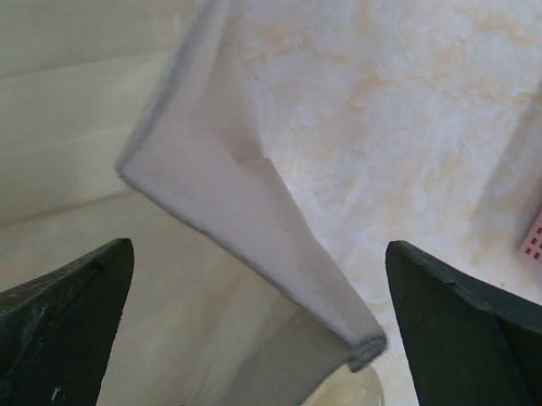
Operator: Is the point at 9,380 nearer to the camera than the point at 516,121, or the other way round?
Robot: point at 9,380
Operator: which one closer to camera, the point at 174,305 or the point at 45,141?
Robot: point at 45,141
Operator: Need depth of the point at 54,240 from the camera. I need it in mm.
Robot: 328
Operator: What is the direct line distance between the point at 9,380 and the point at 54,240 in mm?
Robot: 275
